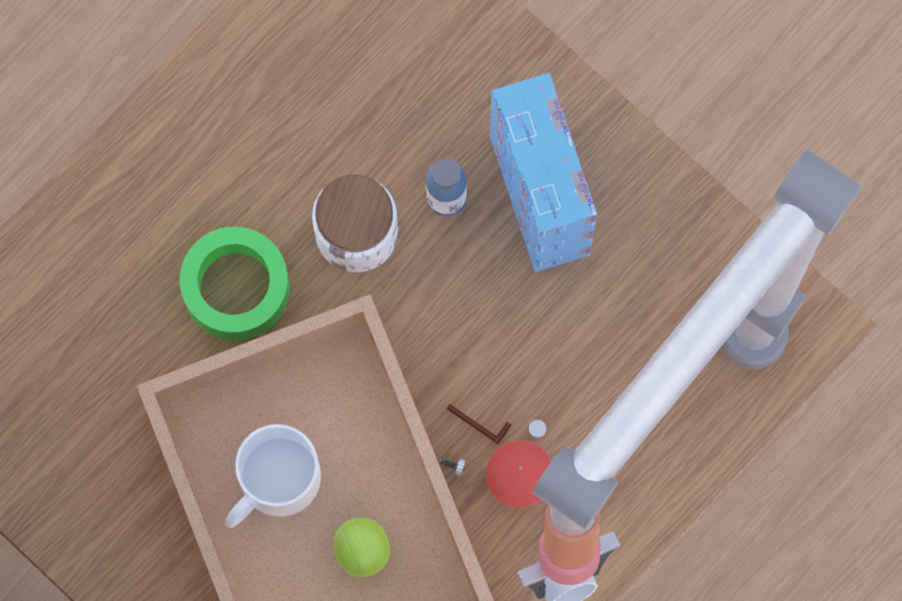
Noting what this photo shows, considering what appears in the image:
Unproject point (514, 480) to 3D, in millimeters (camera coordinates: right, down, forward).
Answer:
(65, 186, 3876)

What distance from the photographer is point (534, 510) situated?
12.908 feet

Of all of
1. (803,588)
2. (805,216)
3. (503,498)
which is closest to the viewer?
(805,216)

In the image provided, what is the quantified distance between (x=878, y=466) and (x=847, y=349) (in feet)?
3.145

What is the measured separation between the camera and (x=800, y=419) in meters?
4.912

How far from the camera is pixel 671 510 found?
3.934 m

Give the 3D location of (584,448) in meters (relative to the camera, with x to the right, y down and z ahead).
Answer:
(0.121, 0.134, 3.400)

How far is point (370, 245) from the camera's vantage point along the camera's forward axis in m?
3.882

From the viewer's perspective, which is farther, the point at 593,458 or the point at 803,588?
the point at 803,588

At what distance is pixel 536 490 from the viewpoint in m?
3.409

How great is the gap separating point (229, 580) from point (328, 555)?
106 millimetres

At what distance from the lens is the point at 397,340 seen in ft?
13.022

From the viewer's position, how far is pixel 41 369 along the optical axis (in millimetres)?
3964

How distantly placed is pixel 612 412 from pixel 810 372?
2.022ft

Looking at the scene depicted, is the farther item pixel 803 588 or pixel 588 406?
pixel 803 588

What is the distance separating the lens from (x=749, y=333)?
151.85 inches

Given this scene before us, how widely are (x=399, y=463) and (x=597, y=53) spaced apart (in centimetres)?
120.3
